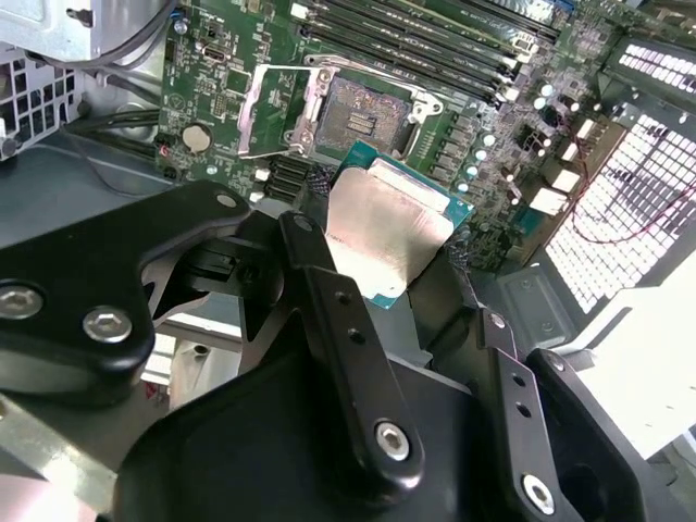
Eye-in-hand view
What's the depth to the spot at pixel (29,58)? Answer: roughly 253 mm
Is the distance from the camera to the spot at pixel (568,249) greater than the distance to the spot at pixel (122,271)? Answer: yep
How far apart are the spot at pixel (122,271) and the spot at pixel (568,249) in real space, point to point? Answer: roughly 306 mm
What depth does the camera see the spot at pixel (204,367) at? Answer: roughly 421 mm
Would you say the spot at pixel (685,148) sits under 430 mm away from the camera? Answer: yep
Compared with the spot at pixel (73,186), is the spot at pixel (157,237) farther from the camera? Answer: nope
